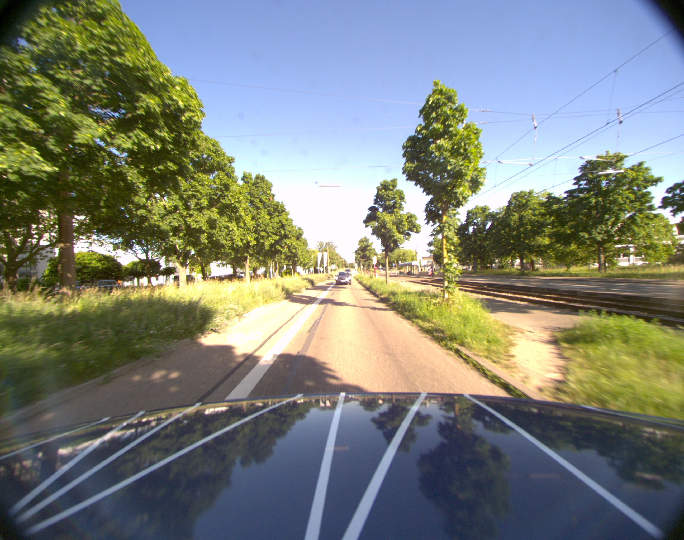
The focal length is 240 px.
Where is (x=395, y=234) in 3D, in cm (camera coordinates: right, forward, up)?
(318, 1465, 232)

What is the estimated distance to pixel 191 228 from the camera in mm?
14442

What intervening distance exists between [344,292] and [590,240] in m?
31.7

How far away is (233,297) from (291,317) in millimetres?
3198

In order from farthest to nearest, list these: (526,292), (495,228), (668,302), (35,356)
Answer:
(495,228), (526,292), (668,302), (35,356)

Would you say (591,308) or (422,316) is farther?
(591,308)

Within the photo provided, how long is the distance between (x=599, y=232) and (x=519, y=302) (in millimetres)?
23472

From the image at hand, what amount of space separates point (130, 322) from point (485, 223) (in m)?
53.6

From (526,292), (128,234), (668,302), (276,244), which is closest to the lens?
(668,302)

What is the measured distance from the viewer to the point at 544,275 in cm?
3158

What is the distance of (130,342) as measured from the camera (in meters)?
4.20

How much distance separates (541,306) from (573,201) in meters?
24.1

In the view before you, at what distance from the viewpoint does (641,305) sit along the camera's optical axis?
9.46 m

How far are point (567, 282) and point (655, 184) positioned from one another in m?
14.2

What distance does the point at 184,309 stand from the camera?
6991 mm

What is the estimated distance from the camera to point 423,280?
31649 mm

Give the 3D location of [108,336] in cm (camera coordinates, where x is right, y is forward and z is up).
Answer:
(-387, 397, -105)

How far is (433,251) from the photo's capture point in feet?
231

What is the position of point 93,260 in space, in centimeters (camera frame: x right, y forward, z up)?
(-3242, 3119, 158)

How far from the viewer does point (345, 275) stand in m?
29.1

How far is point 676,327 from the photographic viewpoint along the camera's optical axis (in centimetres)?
625

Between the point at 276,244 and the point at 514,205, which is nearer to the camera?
the point at 276,244

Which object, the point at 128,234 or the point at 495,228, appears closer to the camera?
the point at 128,234
